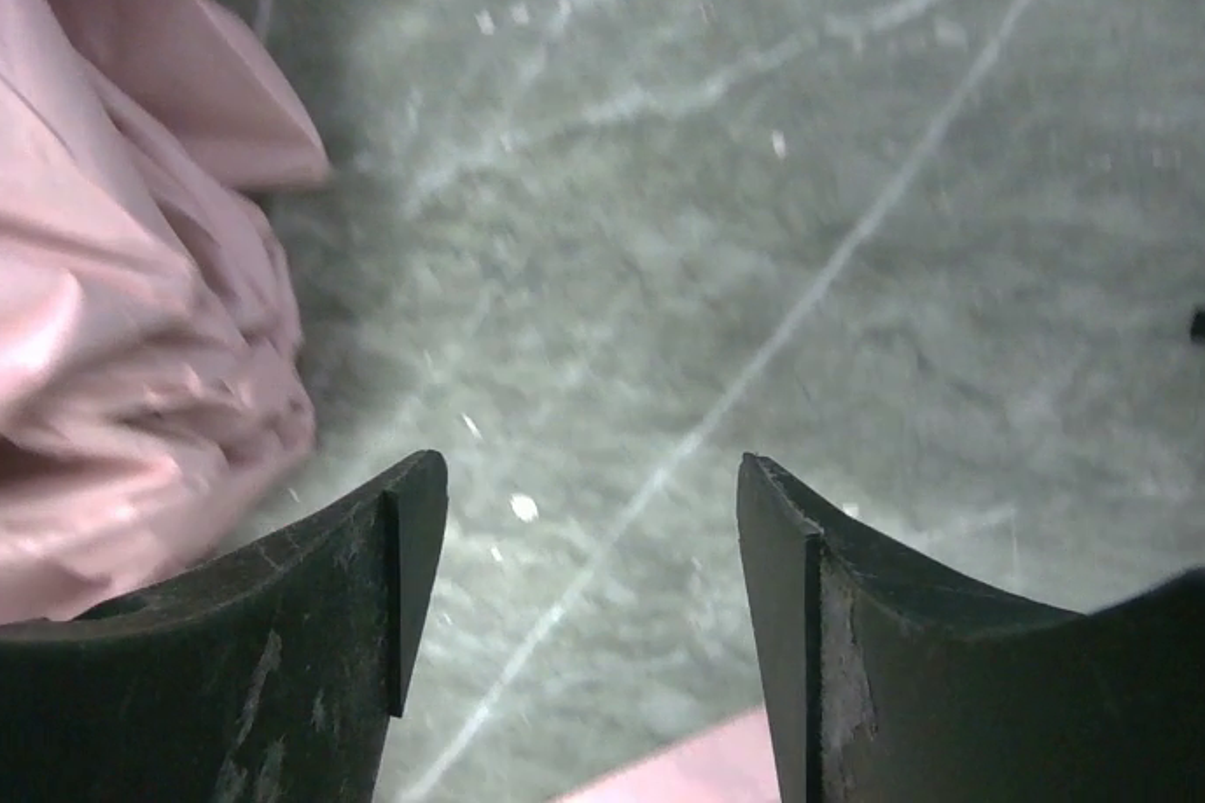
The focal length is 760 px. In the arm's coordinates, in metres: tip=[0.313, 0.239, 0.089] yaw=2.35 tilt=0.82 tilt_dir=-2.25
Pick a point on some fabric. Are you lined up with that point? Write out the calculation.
Fabric: at (56, 314)
Going straight down, the gripper lands at: (635, 425)
Gap right in the image ≈ -0.109 m
Gap up in the image ≈ 0.032 m
Image right, in the arm's axes = (cos(yaw), sin(yaw)) = (cos(2.35), sin(2.35)) = (-0.703, 0.711)
Image up, in the arm's axes = (-sin(yaw), cos(yaw)) = (-0.711, -0.703)
Move = gap right * image right + gap up * image up = -0.109 * (-0.703, 0.711) + 0.032 * (-0.711, -0.703) = (0.054, -0.100) m
Goal = tip + move = (0.313, 0.239) + (0.054, -0.100) = (0.367, 0.139) m
Length of the move = sqrt(0.054^2 + (-0.100)^2) = 0.114 m
Lined up (within 0.02 m)? 0.114 >= 0.02, so no
